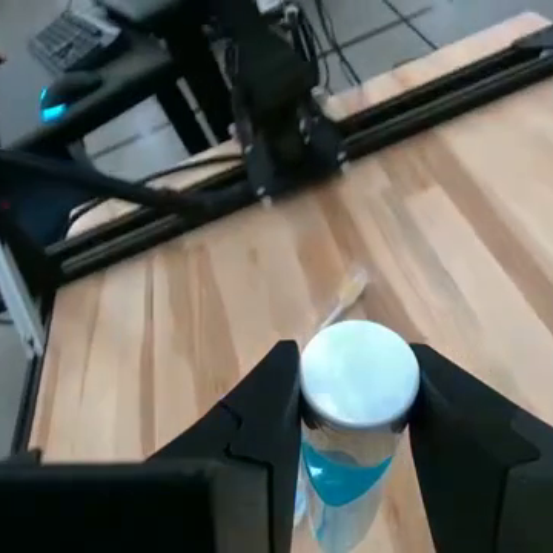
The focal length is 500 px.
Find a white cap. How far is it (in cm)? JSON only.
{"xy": [358, 363], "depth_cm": 9.3}
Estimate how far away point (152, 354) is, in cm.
52.5
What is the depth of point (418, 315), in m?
0.452
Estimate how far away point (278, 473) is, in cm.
6.9
